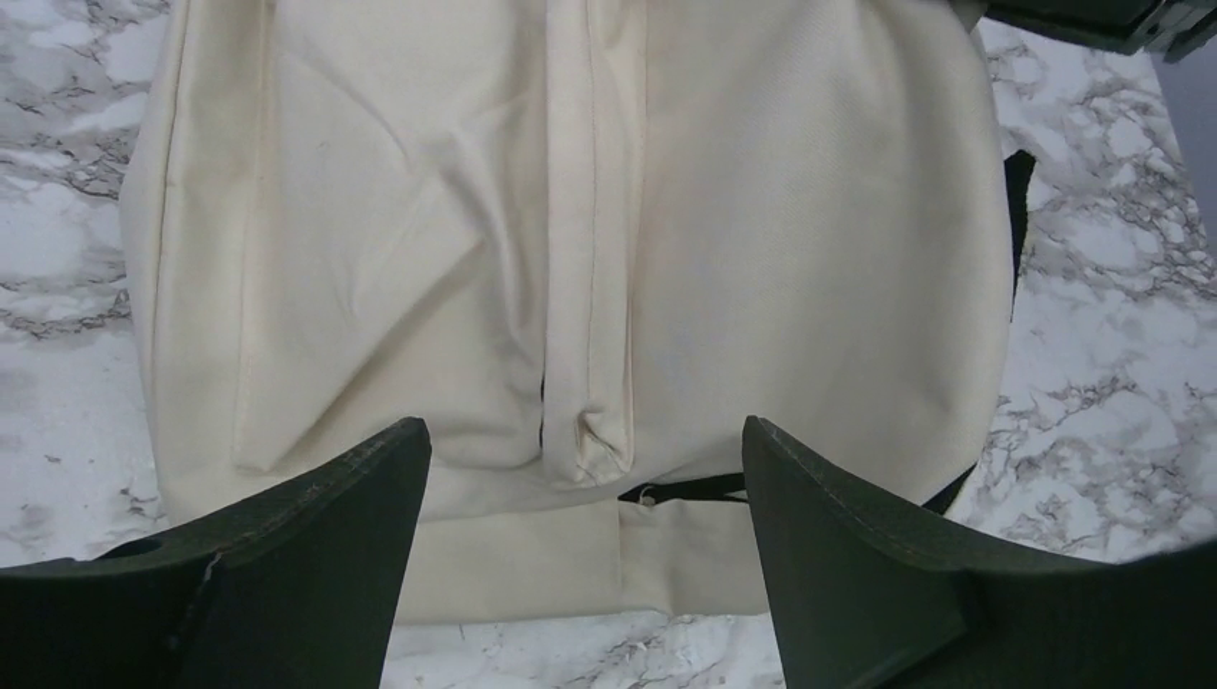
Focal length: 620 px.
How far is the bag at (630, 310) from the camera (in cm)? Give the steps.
Actual span ≈ 31.7 cm
Opposite edges: (134, 310), (1008, 310)
Apparent span = 1008 − 134 = 874 px
Distance = focal length × actual span ÷ apparent span = 620 × 31.7 ÷ 874 = 22.5 cm
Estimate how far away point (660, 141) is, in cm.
25.8
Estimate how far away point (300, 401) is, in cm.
24.0
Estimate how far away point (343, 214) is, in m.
0.257
